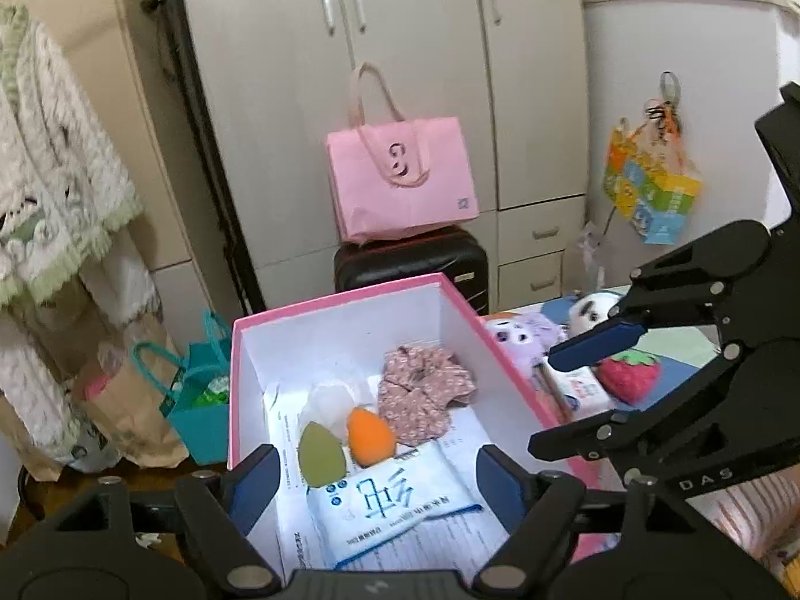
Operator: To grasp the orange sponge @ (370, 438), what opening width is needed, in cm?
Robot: 3.7
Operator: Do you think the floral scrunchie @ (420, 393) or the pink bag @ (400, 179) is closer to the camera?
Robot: floral scrunchie
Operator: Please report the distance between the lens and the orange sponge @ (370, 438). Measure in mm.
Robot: 351
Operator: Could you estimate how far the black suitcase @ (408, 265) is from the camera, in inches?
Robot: 36.7
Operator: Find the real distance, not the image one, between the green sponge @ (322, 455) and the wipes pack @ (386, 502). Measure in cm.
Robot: 6.6
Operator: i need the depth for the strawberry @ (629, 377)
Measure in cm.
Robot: 36.5
